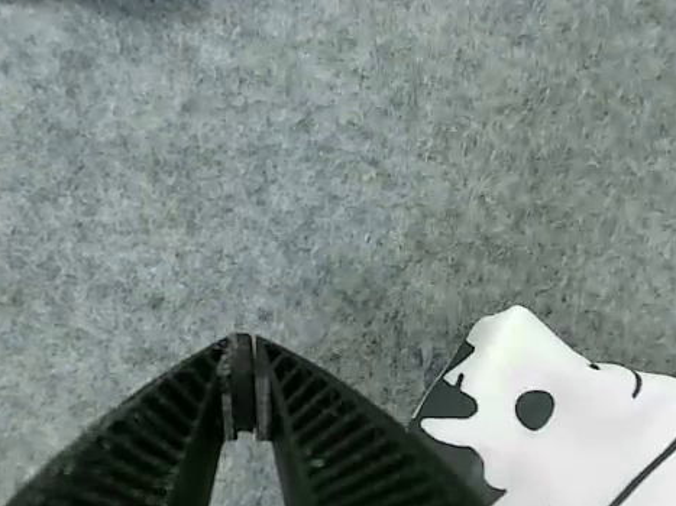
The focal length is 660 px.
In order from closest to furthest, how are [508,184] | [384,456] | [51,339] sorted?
[384,456]
[51,339]
[508,184]

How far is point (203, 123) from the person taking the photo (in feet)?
0.572

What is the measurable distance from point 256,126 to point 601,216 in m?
0.104

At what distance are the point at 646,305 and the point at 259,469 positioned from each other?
4.76 inches

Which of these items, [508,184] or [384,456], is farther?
[508,184]

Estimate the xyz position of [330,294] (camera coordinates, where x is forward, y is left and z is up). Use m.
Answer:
(0.180, 0.002, -0.011)

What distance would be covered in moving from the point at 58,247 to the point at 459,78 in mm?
120

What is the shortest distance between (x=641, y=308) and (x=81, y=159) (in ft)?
0.536

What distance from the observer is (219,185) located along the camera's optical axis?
175 millimetres

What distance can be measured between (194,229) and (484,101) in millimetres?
90

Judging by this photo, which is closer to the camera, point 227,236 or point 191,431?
point 191,431

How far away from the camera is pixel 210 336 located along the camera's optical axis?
172 millimetres

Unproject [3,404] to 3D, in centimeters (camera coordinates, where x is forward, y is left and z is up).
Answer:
(16.0, 8.4, -3.8)

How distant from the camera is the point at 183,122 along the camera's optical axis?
173 mm

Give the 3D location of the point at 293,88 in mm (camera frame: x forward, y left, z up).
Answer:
(181, 12, 45)

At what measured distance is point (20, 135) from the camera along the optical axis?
16.3 cm

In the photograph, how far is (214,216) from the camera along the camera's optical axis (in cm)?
17.4

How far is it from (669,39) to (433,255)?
0.100 m

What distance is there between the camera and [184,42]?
6.86 inches

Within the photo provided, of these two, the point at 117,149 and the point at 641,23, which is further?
the point at 641,23

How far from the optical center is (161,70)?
0.172 meters

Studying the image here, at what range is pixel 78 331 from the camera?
0.164 metres

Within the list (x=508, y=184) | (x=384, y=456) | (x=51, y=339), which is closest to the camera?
(x=384, y=456)
